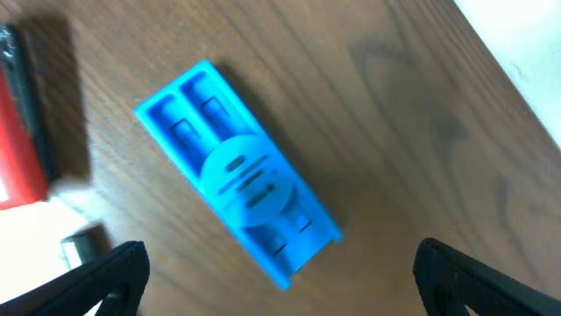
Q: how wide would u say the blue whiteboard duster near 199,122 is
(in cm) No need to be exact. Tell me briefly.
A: To grasp the blue whiteboard duster near 199,122, the gripper must open about 5 cm.
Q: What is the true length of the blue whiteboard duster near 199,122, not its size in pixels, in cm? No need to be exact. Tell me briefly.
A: The longest side of the blue whiteboard duster near 199,122 is approximately 14 cm.
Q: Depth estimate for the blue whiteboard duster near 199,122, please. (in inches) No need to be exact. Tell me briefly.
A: In camera coordinates, the blue whiteboard duster near 199,122 has a depth of 6 in.
